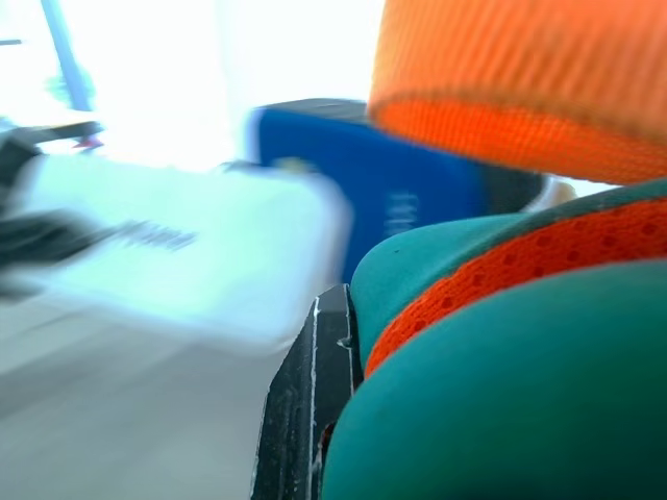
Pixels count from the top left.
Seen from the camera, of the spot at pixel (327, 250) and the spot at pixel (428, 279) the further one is the spot at pixel (327, 250).
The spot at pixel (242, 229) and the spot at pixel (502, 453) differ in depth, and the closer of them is the spot at pixel (502, 453).
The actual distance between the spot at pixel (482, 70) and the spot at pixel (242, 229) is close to 16.3 cm.
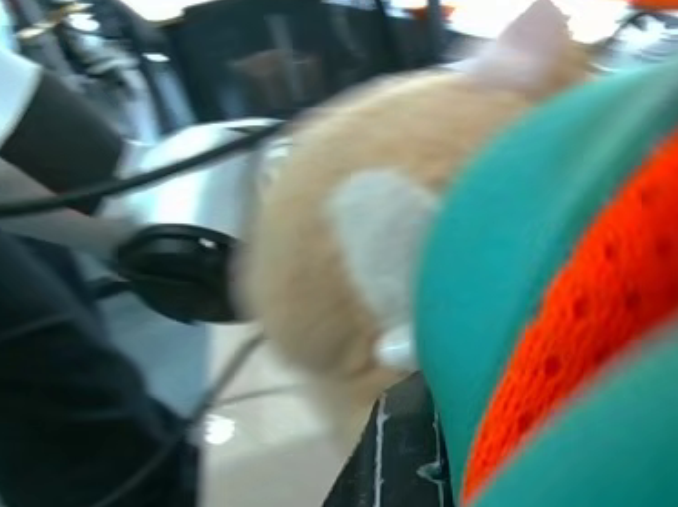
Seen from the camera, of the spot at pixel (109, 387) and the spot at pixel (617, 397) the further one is the spot at pixel (109, 387).
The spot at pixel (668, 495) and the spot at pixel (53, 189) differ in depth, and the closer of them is the spot at pixel (668, 495).
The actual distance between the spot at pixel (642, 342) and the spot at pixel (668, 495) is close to 1.8 cm.
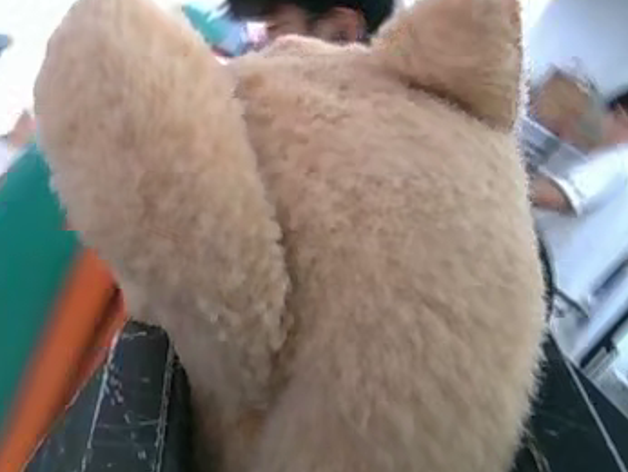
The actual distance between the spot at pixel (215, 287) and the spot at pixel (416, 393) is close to 2.1 cm.
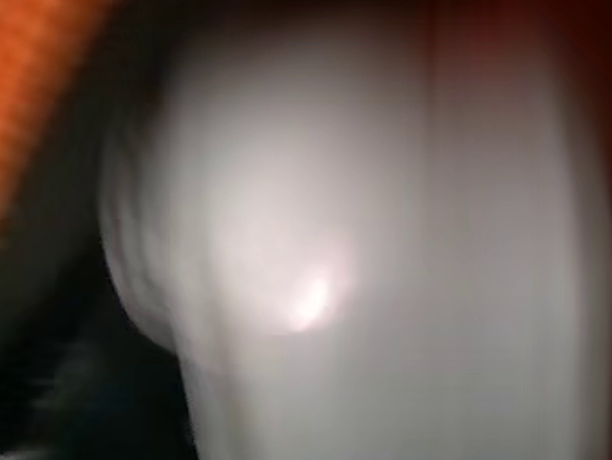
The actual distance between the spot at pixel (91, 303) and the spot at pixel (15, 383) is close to 0.9 cm.
